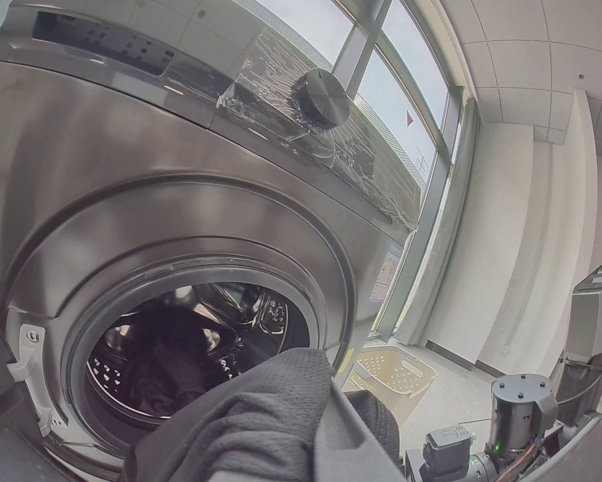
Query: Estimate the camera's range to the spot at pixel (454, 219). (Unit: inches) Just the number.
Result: 71.9
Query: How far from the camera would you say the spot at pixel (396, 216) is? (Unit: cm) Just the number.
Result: 31.8
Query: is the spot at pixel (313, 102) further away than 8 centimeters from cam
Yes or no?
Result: Yes
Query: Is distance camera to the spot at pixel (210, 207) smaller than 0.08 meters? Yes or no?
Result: No
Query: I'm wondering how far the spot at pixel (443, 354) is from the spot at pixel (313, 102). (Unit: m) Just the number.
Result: 2.495
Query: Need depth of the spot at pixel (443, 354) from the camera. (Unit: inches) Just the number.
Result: 68.9
